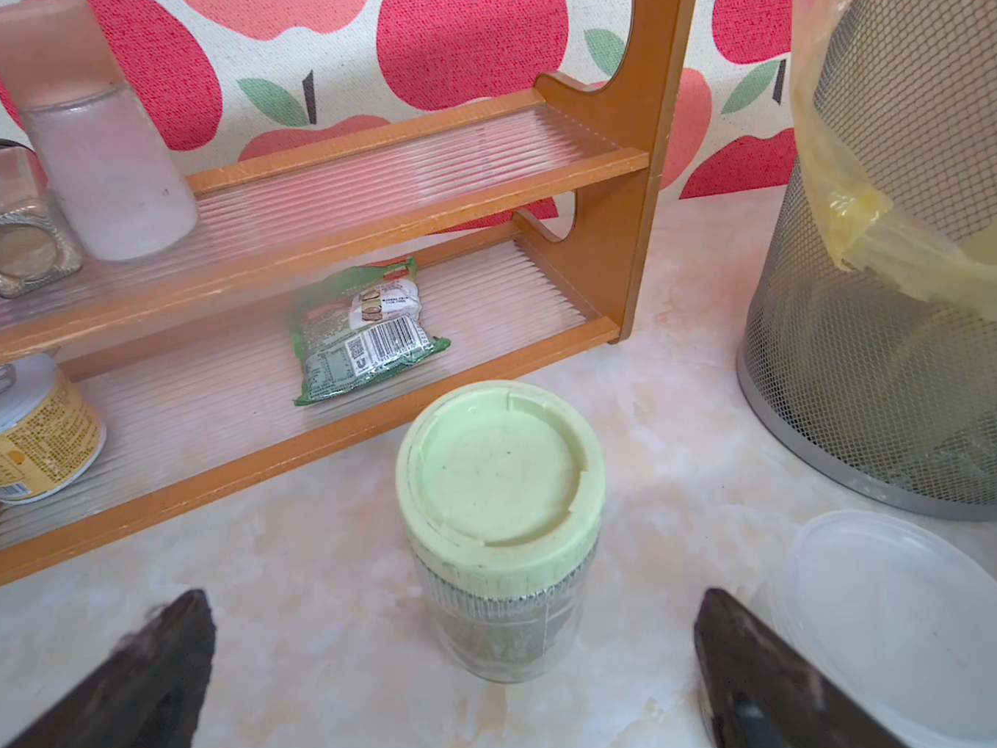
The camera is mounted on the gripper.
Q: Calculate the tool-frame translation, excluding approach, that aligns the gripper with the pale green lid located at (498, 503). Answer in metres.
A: Move the gripper 0.015 metres to the right and 0.044 metres down.
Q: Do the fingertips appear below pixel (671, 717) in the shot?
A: No.
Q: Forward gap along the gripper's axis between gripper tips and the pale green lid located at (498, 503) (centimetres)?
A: Around 7.1 centimetres forward.
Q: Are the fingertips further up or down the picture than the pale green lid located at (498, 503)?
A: The fingertips are further down in the picture.
